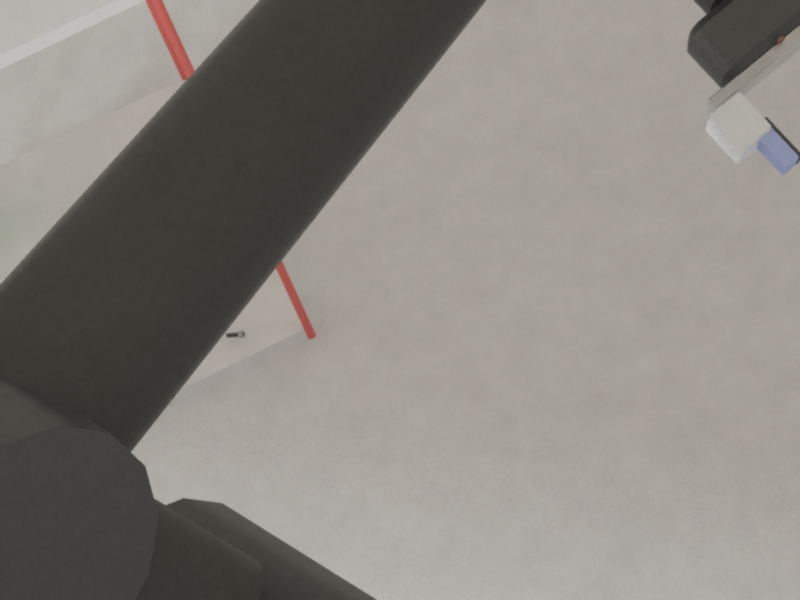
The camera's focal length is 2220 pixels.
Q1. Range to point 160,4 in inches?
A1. ~97 inches

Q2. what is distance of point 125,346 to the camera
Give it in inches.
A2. ~30 inches

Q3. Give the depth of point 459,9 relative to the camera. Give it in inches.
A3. ~38 inches

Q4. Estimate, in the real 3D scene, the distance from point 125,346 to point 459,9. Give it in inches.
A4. ~10 inches

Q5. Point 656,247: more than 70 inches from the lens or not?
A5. yes

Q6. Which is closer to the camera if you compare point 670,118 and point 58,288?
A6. point 58,288

